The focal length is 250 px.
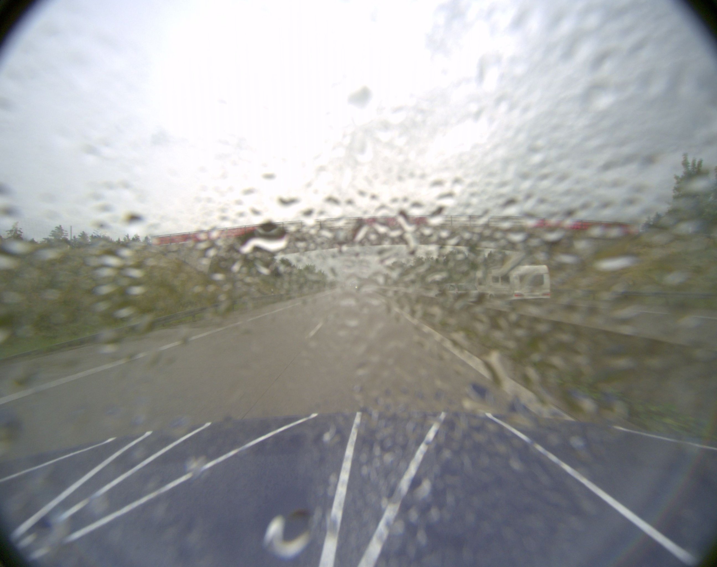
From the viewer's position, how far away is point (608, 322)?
947 centimetres

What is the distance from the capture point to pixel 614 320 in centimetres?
991

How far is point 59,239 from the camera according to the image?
245 feet

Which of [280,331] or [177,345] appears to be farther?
[280,331]

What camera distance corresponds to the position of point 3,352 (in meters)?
7.29

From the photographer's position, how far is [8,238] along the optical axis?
12.9m

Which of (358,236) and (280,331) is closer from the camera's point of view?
(280,331)

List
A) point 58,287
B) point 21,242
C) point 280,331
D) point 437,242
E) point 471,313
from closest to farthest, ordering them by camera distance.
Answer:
1. point 471,313
2. point 280,331
3. point 58,287
4. point 21,242
5. point 437,242

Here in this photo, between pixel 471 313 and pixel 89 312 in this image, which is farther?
pixel 89 312

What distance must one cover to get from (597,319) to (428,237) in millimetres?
19418

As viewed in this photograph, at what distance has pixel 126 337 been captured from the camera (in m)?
8.50

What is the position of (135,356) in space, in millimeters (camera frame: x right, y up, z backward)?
(-5712, -1786, -6406)

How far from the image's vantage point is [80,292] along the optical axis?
492 inches

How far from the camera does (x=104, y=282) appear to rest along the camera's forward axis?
48.0 feet

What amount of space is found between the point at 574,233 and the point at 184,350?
34507mm

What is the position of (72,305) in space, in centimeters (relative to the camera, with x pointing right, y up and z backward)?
(-1269, -86, -1112)

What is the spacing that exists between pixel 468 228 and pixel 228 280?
91.4ft

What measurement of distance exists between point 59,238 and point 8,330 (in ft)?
337

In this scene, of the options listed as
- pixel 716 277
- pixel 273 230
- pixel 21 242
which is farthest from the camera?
pixel 273 230

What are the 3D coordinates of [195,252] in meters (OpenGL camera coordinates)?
(-17.31, 3.55, -26.55)

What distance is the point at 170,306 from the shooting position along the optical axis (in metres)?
16.1

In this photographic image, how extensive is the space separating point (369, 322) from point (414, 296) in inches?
226

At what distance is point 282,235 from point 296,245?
254 cm
